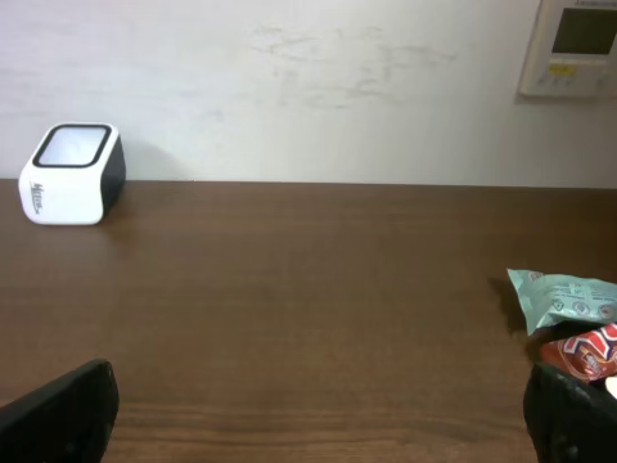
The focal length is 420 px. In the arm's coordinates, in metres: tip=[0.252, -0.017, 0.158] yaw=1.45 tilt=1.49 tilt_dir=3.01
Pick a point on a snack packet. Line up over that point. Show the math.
Snack packet: at (600, 353)
Going straight down, the gripper lands: below the picture
Offset right in the picture ≈ 0.202 m
Offset up in the picture ≈ 0.146 m
Picture right, in the arm's axes = (cos(yaw), sin(yaw)) = (cos(1.45), sin(1.45)) = (0.121, 0.993)
Picture up, in the arm's axes = (-sin(yaw), cos(yaw)) = (-0.993, 0.121)
Move = offset right × picture right + offset up × picture up = 0.202 × (0.121, 0.993) + 0.146 × (-0.993, 0.121) = (-0.121, 0.218) m
New position = tip + move = (0.252, -0.017) + (-0.121, 0.218) = (0.131, 0.201) m
Distance to move = √((-0.121)² + 0.218²) = 0.249 m
Lined up before moving (within 0.02 m)? 0.249 ≥ 0.02, so no
